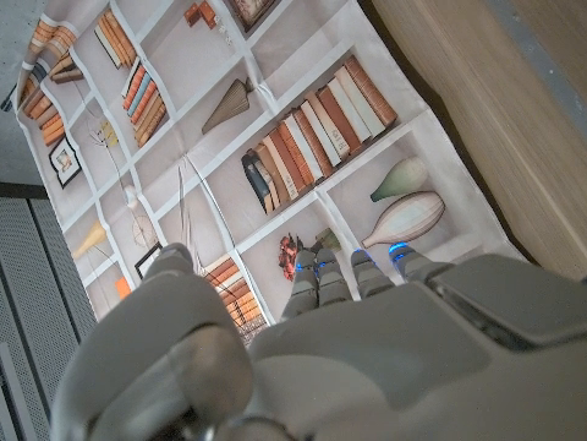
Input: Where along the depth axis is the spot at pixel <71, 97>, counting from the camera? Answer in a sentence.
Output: Relative to the camera, the spot at pixel <71, 97> sits at a depth of 25.9 in.
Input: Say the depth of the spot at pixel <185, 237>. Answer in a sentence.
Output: The distance from the camera to the spot at pixel <185, 237> is 22.2 in.
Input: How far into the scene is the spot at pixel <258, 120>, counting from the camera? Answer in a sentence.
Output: From where the picture was taken, the spot at pixel <258, 120> is about 20.4 in away.
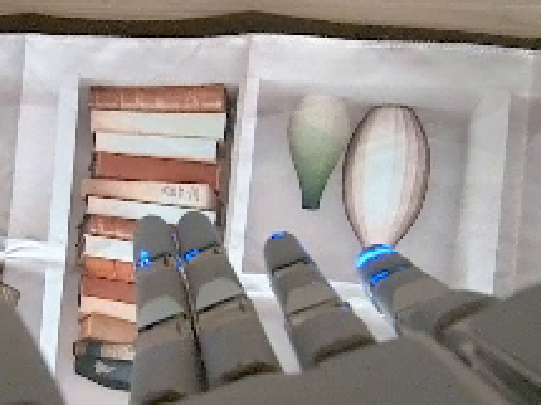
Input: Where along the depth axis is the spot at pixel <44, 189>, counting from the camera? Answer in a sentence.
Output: Relative to the camera, the spot at pixel <44, 189> sits at a depth of 19.4 in.
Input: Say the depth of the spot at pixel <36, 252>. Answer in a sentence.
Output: The distance from the camera to the spot at pixel <36, 252> is 19.4 in.
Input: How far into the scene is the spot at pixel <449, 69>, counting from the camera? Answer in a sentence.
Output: From where the picture was taken, the spot at pixel <449, 69> is about 19.2 in away.
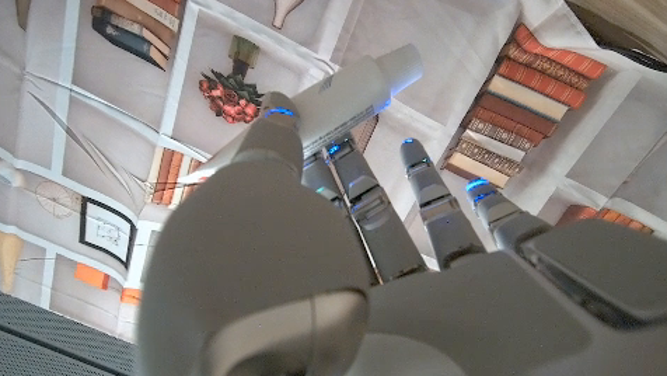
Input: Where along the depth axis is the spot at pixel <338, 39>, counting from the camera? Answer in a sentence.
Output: Relative to the camera, the spot at pixel <338, 39> sits at a depth of 17.6 in.
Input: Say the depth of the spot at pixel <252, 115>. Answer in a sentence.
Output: The distance from the camera to the spot at pixel <252, 115> is 19.0 in.
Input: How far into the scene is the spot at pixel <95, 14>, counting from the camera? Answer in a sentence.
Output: From where the picture was taken, the spot at pixel <95, 14> is about 17.6 in away.
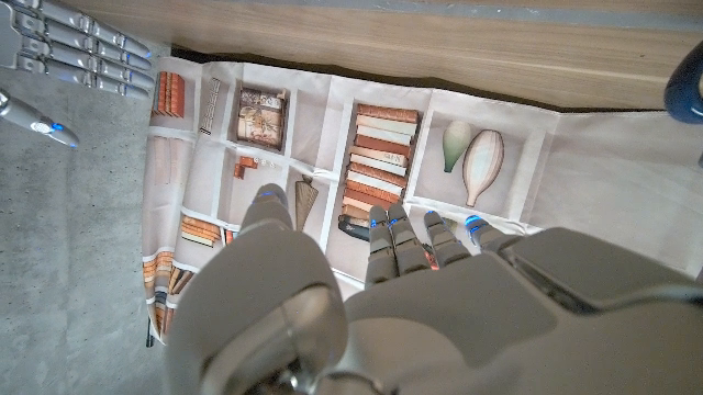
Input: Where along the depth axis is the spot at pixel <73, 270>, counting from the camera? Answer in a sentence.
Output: Relative to the camera, the spot at pixel <73, 270> sits at a depth of 28.2 in.
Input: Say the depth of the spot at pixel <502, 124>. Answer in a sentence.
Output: The distance from the camera to the spot at pixel <502, 124> is 16.3 in.
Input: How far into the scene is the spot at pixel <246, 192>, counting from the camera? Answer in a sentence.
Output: From where the picture was taken, the spot at pixel <246, 192> is about 25.5 in away.
